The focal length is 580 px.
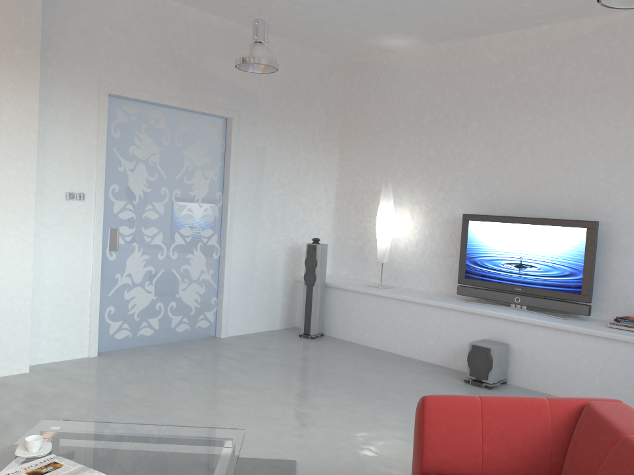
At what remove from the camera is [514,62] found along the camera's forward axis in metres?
6.02

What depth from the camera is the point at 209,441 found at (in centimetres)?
297

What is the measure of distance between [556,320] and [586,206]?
1.16 meters

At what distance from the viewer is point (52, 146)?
507cm

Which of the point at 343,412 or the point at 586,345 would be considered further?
the point at 586,345

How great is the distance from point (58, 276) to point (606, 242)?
5.02 metres

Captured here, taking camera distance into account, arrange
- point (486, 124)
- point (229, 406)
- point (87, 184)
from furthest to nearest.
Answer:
point (486, 124), point (87, 184), point (229, 406)

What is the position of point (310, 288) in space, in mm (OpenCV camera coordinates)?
(-80, 595, 6762)

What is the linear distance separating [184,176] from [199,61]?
1.21 metres

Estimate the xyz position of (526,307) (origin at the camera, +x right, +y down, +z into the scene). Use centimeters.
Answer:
(214, 72, 587)

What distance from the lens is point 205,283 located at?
6.45 meters

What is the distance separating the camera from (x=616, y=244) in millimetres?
5317

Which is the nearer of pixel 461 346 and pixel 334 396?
pixel 334 396

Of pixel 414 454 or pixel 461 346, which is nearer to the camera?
pixel 414 454

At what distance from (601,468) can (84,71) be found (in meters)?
4.98

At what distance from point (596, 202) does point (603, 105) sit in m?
0.91

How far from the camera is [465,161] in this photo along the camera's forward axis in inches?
252

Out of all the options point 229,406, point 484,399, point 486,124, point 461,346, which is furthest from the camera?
point 486,124

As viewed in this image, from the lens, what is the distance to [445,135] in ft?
21.6

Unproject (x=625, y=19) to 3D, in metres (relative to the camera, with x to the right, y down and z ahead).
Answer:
(2.82, -1.99, 5.28)

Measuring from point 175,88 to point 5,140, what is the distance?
5.91 ft

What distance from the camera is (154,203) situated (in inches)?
233

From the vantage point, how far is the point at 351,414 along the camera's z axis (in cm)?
433
